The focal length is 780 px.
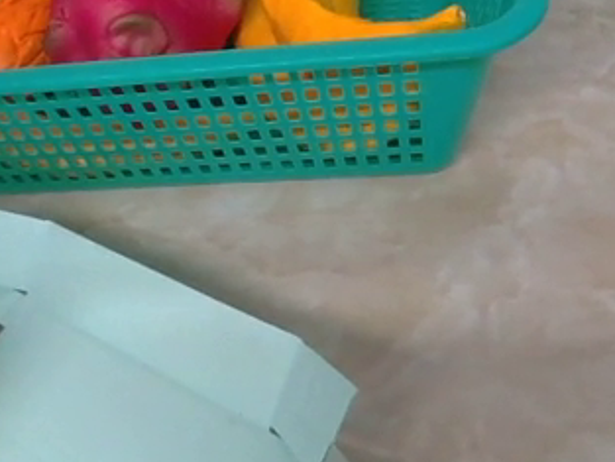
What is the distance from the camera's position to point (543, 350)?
32.0 cm

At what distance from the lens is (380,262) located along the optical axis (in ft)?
1.187

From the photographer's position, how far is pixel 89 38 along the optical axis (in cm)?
38.0

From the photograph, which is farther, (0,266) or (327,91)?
(0,266)

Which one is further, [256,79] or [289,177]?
[289,177]

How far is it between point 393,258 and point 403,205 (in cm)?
3.3

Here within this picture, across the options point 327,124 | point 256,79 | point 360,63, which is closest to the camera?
point 360,63

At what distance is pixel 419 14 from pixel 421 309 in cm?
21.4

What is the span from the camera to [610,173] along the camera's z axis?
37.6cm

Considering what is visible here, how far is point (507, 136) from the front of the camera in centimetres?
40.2

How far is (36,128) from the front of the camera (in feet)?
1.201

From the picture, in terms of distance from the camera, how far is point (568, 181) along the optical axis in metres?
0.376

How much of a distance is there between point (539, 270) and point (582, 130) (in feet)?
0.305

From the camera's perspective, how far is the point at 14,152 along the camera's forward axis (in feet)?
1.269

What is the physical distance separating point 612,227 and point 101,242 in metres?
0.248

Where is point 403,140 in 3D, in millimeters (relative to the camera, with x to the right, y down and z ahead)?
(44, -42, 361)

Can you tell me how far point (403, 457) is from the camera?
299 mm

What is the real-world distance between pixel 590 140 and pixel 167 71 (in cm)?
21.5

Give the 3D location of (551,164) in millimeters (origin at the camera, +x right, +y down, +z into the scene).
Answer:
(119, -33, 385)

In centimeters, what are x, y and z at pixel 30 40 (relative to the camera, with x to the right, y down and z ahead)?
(-15.9, -10.9, 43.7)

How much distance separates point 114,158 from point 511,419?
224mm

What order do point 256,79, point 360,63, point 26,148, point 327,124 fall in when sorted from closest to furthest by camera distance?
point 360,63, point 256,79, point 327,124, point 26,148

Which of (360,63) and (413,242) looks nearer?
(360,63)
